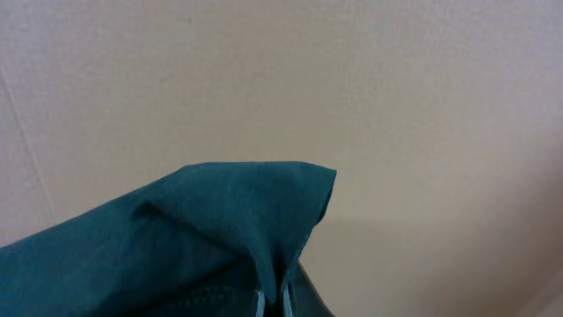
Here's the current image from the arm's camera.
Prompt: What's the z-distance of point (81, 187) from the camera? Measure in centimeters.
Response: 27.4 centimeters

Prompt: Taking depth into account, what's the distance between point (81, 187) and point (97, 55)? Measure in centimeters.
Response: 13.2 centimeters

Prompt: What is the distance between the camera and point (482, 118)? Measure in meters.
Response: 0.301 meters

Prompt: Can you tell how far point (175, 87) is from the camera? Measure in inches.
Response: 9.4 inches

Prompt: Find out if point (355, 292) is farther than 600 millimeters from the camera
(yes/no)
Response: no

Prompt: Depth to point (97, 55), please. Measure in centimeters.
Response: 21.9 centimeters

